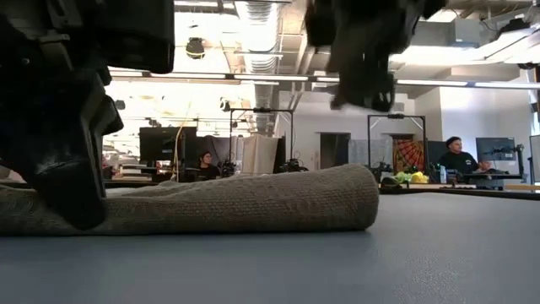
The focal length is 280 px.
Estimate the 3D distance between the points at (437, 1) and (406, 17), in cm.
11.2
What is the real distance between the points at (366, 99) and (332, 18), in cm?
10.0
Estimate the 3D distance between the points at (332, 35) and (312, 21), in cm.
2.8
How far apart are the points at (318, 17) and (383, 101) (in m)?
0.125
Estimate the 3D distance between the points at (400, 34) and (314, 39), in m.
0.094
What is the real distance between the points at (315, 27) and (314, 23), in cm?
0.5
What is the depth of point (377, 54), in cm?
29.3
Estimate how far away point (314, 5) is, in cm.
29.5
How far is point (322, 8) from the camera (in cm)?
29.4
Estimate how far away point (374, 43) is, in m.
0.277
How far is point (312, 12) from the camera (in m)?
0.300
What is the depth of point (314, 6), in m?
0.294
